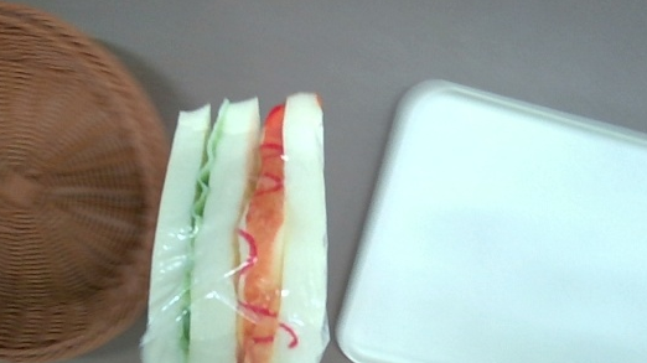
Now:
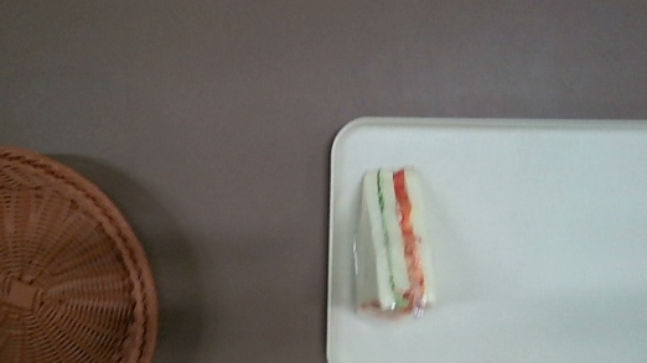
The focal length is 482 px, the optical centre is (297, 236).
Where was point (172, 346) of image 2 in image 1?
hidden
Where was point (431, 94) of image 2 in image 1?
[523, 76]
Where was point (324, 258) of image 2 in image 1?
[361, 226]
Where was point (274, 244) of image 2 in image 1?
hidden
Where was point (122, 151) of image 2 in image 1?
[168, 54]
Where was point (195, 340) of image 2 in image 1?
hidden
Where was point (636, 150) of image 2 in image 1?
out of view
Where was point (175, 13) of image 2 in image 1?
out of view
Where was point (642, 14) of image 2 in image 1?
out of view
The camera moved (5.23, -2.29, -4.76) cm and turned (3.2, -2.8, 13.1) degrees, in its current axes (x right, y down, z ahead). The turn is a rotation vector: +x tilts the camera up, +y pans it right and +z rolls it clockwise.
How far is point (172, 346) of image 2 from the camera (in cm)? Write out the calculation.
Match in image 1: hidden, so can't triangulate
Depth ≈ 50.1 cm
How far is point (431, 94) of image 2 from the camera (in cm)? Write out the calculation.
Match in image 1: (523, 76)
Lens distortion: small
Without the rotation = (523, 76) rotated by (-3.2, 2.8, -13.1) degrees = (508, 52)
Shift in x = 508 - 431 = 77 px
Pixels from centre = 508 - 297 = 211 px
Depth = (focal length * move right - pixels from centre * move ahead) / shift = (482 * 5.23 - 211 * (-4.76)) / 77 = (2520.86 - (-1004.36)) / 77 = 3525.22 / 77 = 45.8 cm
